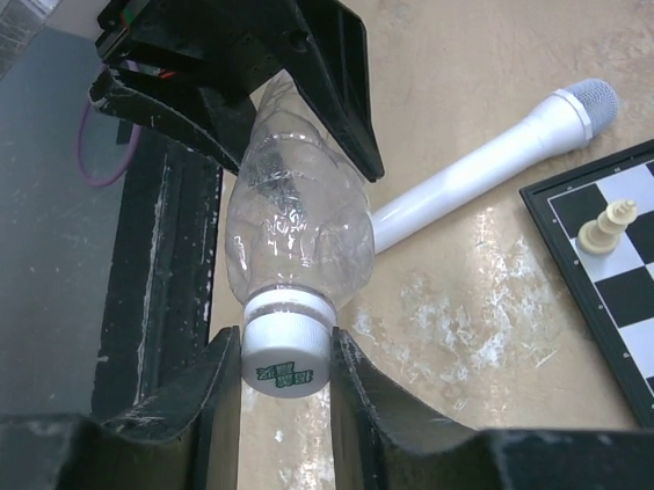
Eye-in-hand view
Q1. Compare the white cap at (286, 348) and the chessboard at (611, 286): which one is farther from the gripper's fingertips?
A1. the chessboard

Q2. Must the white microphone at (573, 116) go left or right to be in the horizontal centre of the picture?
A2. left

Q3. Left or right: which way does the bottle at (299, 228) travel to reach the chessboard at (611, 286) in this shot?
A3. right

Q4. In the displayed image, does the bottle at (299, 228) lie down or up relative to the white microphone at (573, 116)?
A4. down

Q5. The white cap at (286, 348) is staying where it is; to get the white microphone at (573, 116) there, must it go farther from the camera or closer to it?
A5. closer

